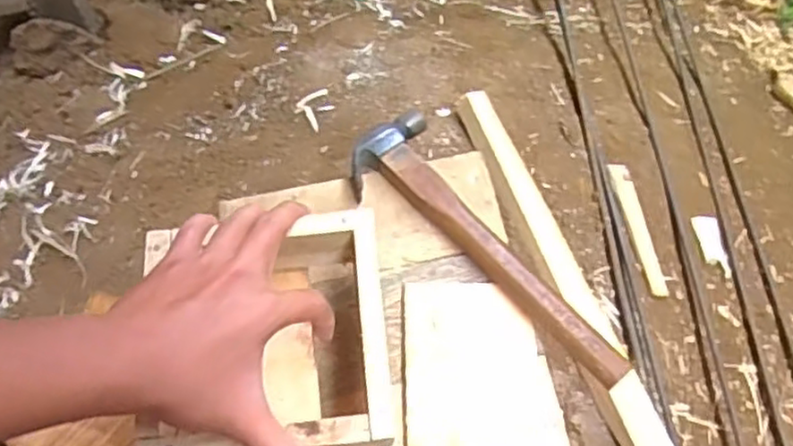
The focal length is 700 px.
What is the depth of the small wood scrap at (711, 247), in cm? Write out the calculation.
Endpoints: (707, 216), (726, 278)
Actual size ≈ 7.1 cm
Size in the image = √((726 − 707)² + (278 − 216)²) = 65 px
Distance = focal length × actual size / size in the image = 700 × 7.1 / 65 = 76.5 cm
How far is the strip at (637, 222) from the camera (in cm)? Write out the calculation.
Endpoints: (615, 164), (660, 297)
Actual size ≈ 15.1 cm
Size in the image = √((660 − 615)² + (297 − 164)²) = 140 px
Distance = focal length × actual size / size in the image = 700 × 15.1 / 140 = 75.5 cm
